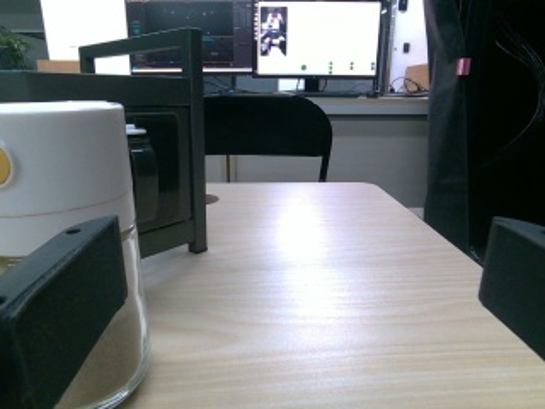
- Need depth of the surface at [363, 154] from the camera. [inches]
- That's 64.8 inches.
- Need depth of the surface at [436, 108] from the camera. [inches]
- That's 50.6 inches.
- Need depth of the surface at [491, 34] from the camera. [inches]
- That's 46.6 inches.
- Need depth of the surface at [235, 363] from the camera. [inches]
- That's 7.1 inches.
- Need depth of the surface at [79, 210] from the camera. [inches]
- That's 4.9 inches.
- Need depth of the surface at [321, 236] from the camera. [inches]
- That's 13.8 inches.
